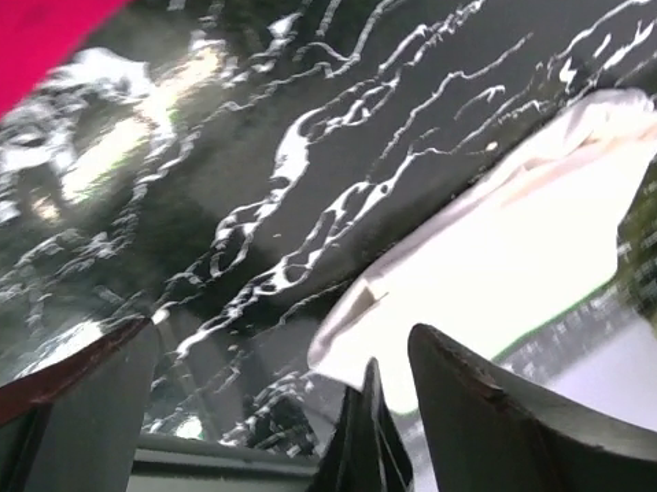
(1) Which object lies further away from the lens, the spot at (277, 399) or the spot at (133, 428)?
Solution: the spot at (277, 399)
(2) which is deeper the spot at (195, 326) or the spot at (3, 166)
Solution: the spot at (195, 326)
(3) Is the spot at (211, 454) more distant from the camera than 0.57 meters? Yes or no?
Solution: no
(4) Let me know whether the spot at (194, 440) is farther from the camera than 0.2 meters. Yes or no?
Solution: yes
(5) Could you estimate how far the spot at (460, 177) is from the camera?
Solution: 0.289 meters
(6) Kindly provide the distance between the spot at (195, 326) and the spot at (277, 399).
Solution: 0.139 meters
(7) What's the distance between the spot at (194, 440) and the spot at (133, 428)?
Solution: 0.257 meters
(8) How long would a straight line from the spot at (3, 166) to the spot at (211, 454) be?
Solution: 0.302 meters
